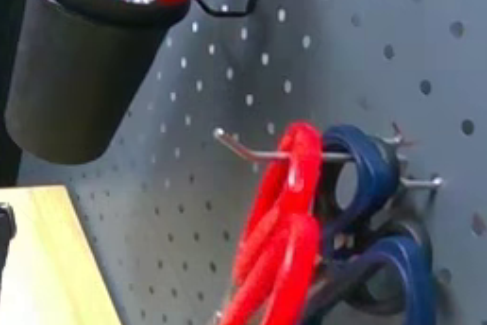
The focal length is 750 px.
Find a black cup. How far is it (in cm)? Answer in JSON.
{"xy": [89, 46], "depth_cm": 34.9}
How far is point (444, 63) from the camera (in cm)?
25.9
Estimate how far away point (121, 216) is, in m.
0.526
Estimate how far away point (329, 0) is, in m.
0.314
